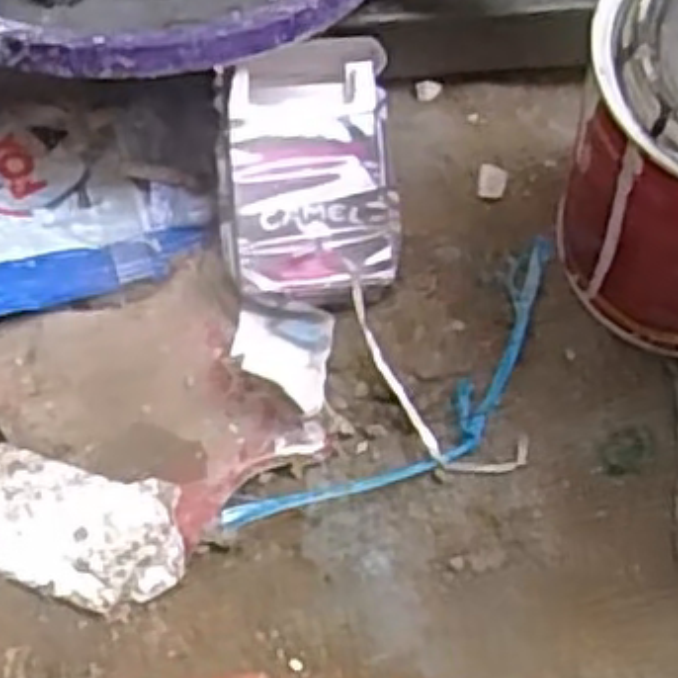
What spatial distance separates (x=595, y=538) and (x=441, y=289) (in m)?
0.112

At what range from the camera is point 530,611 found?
1.415ft

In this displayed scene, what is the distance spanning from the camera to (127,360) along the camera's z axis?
469 millimetres

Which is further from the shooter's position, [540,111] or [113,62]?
[540,111]

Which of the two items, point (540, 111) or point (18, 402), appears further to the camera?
point (540, 111)

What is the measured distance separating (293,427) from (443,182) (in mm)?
119

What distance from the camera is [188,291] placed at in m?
0.478

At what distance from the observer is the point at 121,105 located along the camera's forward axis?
515 millimetres

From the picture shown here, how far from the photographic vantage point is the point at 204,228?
19.31 inches

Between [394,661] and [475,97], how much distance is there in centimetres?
23.6

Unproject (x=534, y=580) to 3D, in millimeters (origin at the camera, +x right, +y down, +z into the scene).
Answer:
(71, 88, 437)

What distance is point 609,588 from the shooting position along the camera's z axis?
1.431ft

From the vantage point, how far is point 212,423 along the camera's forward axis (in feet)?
1.493

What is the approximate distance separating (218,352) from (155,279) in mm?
41

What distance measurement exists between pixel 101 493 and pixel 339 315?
0.366 ft

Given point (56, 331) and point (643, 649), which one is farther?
point (56, 331)

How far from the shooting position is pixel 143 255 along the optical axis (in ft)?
1.589

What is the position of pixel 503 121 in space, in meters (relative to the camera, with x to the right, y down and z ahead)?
(0.068, -0.090, 0.511)

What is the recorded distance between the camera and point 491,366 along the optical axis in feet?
1.517

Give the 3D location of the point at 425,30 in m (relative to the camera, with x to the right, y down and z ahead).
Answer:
(0.034, -0.121, 0.485)

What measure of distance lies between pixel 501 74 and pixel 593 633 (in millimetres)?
236
